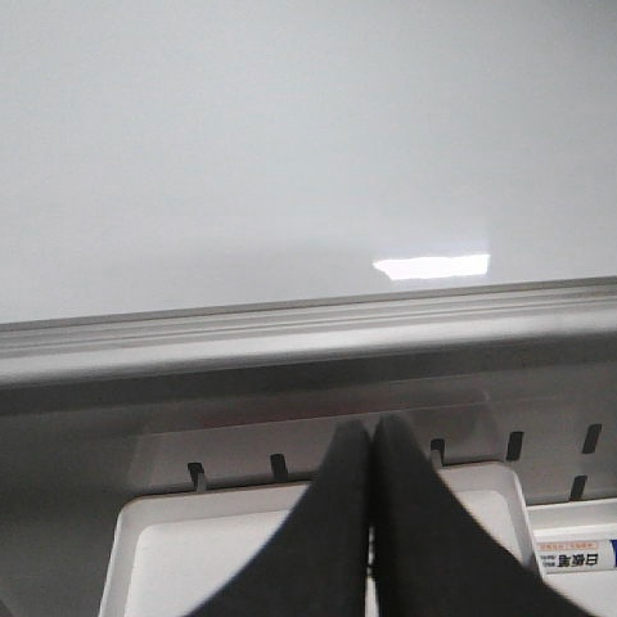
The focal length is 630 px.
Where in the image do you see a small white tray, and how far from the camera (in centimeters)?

190,546, 31.6 cm

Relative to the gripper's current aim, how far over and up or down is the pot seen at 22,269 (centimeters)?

not in frame

